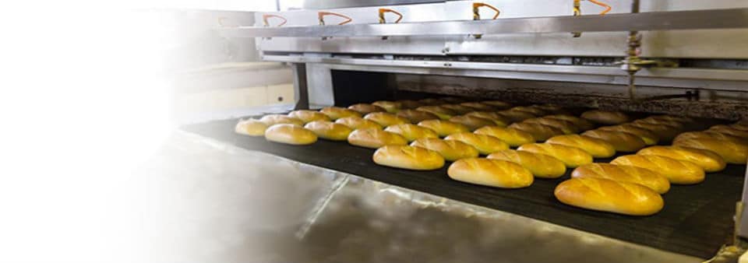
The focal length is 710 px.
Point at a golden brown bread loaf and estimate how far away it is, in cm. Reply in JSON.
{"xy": [609, 196], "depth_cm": 154.3}
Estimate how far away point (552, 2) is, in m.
1.90
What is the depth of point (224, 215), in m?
1.93
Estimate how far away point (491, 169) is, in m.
1.75
